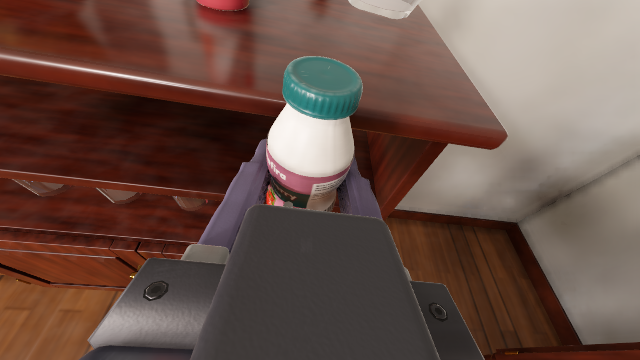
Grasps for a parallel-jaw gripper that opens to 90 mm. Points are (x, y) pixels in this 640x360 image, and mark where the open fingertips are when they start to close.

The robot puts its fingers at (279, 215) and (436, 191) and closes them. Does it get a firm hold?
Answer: No

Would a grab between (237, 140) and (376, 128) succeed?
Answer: Yes

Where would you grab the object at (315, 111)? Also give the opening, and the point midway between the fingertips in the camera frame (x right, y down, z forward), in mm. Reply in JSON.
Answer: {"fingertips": [[248, 153], [362, 120]], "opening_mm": 65, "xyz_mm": [-4, -22, 116]}

